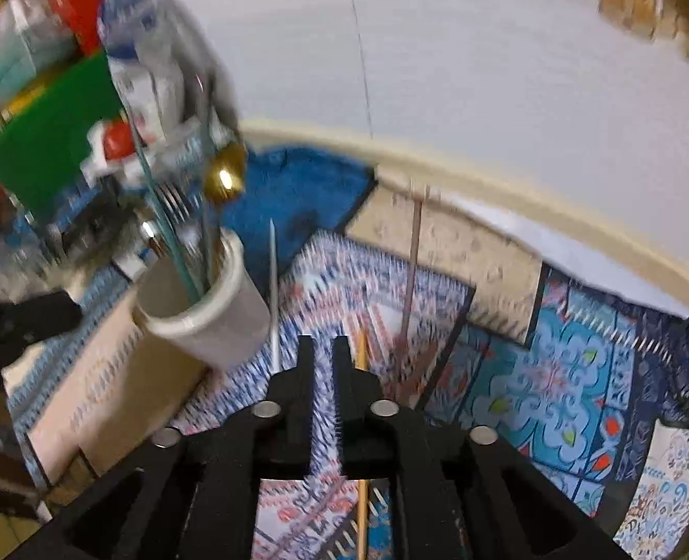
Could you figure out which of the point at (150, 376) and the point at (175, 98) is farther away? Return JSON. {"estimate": "point at (175, 98)"}
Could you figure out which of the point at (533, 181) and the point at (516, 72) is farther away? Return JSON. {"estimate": "point at (533, 181)"}
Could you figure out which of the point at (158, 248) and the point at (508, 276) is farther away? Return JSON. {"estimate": "point at (508, 276)"}
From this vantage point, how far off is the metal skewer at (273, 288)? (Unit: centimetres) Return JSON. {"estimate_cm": 30.2}
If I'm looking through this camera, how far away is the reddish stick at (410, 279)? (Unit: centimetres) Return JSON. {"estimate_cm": 29.1}
